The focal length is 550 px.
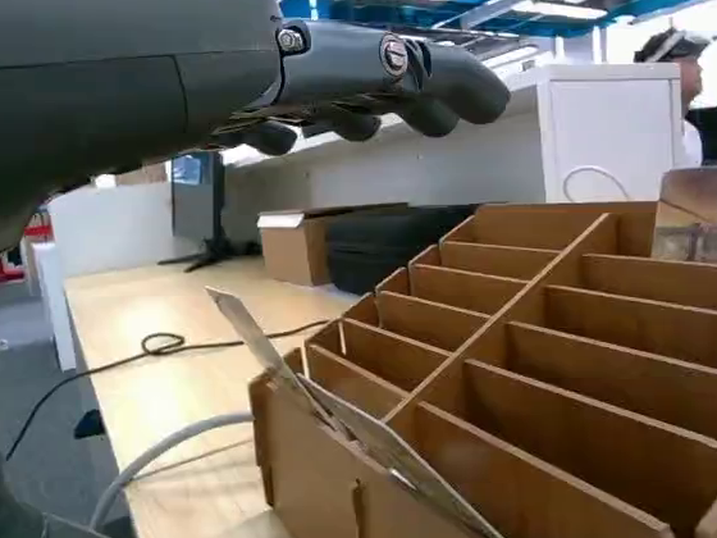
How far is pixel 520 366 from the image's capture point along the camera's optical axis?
0.213m

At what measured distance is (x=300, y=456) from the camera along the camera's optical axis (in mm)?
239

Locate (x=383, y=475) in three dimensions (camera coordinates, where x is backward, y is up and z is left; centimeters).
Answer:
(-17.7, -6.6, -0.8)

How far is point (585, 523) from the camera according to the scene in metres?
0.134

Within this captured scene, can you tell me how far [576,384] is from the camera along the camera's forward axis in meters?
0.192

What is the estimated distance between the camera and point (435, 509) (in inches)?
6.06

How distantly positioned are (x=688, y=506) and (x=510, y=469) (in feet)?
0.146

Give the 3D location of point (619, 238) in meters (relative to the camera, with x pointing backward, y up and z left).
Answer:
(-0.244, 0.014, -0.117)

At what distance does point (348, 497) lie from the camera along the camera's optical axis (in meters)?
0.201

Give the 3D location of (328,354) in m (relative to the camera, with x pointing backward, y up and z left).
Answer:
(-0.273, -0.042, 0.015)

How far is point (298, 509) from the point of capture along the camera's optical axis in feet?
0.820

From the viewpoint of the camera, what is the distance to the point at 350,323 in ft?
0.949

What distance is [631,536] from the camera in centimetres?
12.3
